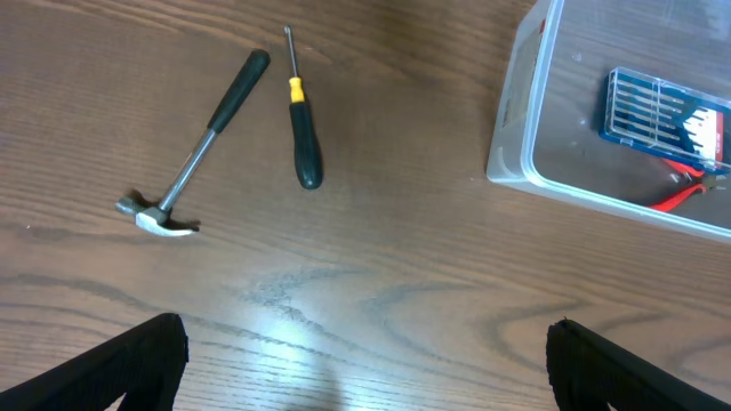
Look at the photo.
1. Someone told to hand over the left one of the shiny metal shaft at [197, 155] and the screwdriver at [308, 155], as seen in this photo, gives the shiny metal shaft at [197, 155]. Was that wrong?
no
2. Should someone push the screwdriver at [308, 155] rightward, as the camera sees it, to bring it within the gripper's reach?
yes
